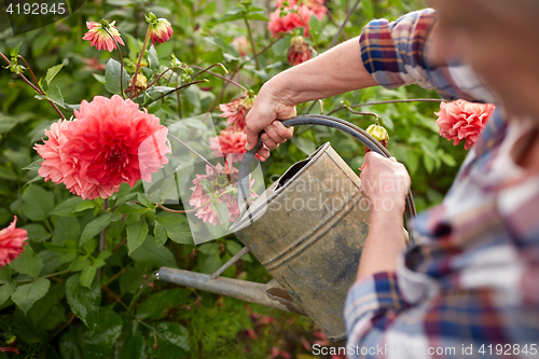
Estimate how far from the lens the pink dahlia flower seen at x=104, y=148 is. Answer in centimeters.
60.4 centimeters.
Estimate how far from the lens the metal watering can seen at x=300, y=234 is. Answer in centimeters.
62.7 centimeters.
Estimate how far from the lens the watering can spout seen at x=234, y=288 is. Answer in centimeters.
75.0 centimeters.
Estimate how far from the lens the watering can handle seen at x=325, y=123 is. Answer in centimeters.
64.2 centimeters.
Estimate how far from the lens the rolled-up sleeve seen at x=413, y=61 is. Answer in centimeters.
61.5 centimeters.
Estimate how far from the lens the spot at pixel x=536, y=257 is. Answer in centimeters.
35.5 centimeters.
